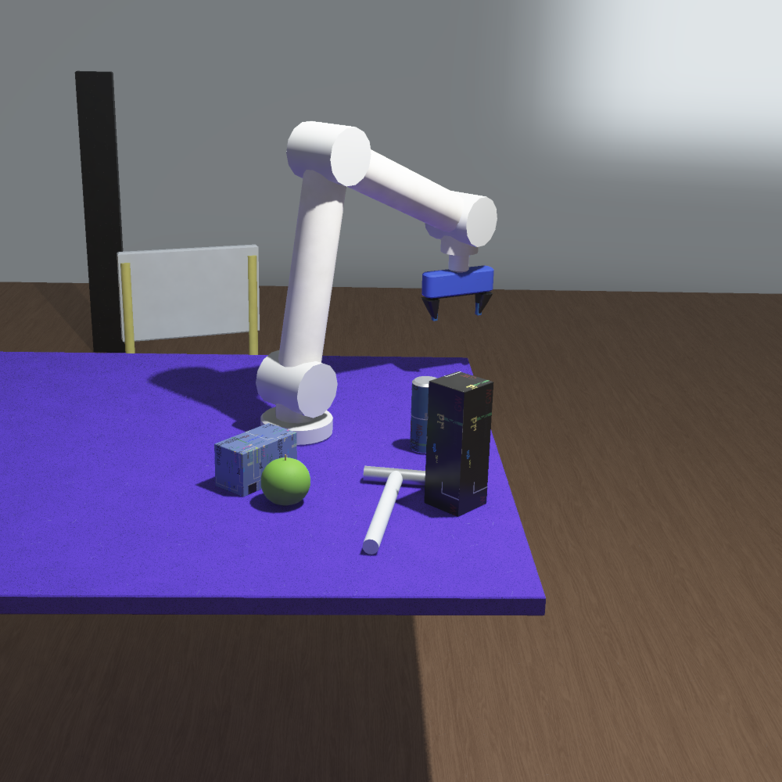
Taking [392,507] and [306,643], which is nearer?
[392,507]

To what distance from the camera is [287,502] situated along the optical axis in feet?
5.843

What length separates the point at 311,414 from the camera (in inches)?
80.23

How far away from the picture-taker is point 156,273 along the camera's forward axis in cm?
331.9

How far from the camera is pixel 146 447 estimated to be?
201.8cm

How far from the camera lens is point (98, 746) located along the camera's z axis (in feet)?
8.122

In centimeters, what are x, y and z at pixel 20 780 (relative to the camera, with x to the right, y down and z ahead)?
(-78.0, 82.2, 236.3)

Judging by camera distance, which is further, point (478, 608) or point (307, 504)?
point (307, 504)

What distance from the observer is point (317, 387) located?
203.1cm

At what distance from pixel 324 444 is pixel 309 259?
33.9 centimetres

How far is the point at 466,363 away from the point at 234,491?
837 mm

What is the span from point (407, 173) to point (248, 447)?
633 millimetres

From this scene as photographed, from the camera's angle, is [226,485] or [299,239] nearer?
[226,485]

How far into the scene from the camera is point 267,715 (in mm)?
2598

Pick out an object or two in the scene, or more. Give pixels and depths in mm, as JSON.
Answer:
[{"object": "box", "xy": [251, 457], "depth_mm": 1824}]

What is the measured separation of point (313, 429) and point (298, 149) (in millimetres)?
499

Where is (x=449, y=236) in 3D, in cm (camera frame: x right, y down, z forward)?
(11.9, -31.6, 229.4)

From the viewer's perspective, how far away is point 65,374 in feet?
7.827
